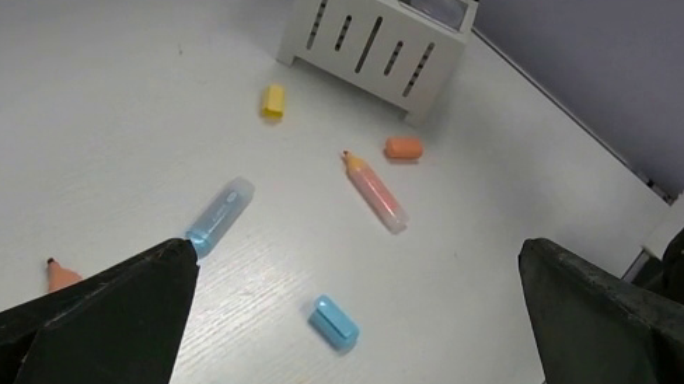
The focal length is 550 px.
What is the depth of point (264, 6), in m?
0.708
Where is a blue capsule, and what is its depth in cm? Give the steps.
Pixel: (332, 323)
Opposite edges: (314, 306), (354, 346)
Size in the image = √((354 - 314)² + (346 - 306)²) = 57 px
Physical size ≈ 4.6 cm
Depth = focal length · physical size / size in the image = 550 · 4.6 / 57 = 44.4 cm
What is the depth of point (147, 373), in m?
0.121
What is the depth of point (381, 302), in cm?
49.5
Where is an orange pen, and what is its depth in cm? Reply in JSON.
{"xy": [379, 191], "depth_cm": 56.4}
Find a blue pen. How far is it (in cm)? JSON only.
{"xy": [217, 213], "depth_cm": 47.6}
